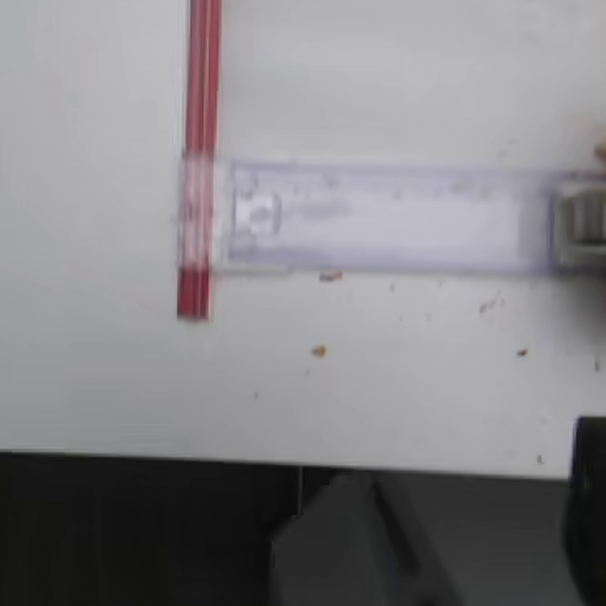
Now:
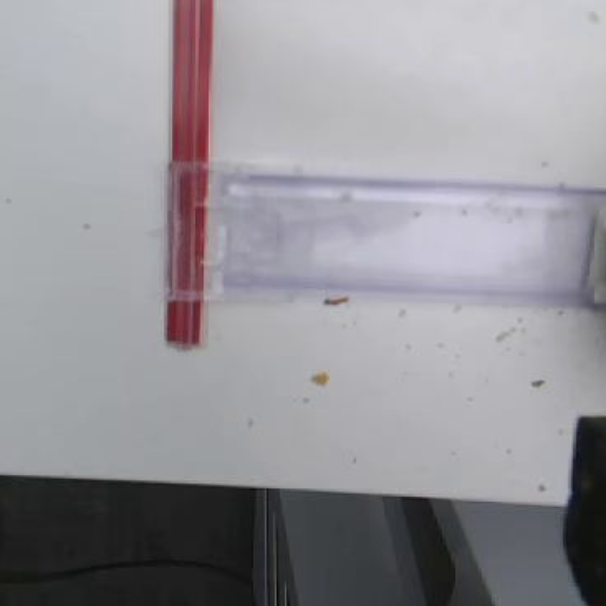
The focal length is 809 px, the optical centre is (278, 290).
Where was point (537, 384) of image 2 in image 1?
[522, 354]
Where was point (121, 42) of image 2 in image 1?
[147, 55]
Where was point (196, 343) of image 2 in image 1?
[203, 317]
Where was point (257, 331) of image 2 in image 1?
[261, 305]
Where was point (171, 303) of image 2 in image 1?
[182, 275]
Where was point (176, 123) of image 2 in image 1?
[191, 119]
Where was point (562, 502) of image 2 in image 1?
[561, 482]
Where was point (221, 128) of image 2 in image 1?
[228, 123]
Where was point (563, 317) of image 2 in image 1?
[538, 288]
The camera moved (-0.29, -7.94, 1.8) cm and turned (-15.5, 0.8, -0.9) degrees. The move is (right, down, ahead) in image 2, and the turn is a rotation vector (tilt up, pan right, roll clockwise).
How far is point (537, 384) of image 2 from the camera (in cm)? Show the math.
Match in image 1: (522, 354)
Lens distortion: small
Corrected for the turn = (522, 354) rotated by (15.5, -0.8, 0.9) degrees = (514, 137)
Shift in y = 137 - 384 = -247 px
Pixels from centre = 137 - 290 = -153 px
Depth = (focal length * move down - pixels from centre * move ahead) / shift = (809 * (-7.94) - (-153) * 1.8) / (-247) = (-6423.46 - (-275.4)) / (-247) = -6148.06 / (-247) = 24.9 cm
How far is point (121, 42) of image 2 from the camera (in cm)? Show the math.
Match in image 1: (147, 55)
Lens distortion: small
Corrected for the turn = (147, 55) rotated by (15.5, -0.8, 0.9) degrees = (124, -213)
Shift in y = -213 - 42 = -255 px
Pixels from centre = -213 - 290 = -503 px
Depth = (focal length * move down - pixels from centre * move ahead) / shift = (809 * (-7.94) - (-503) * 1.8) / (-255) = (-6423.46 - (-905.4)) / (-255) = -5518.06 / (-255) = 21.6 cm
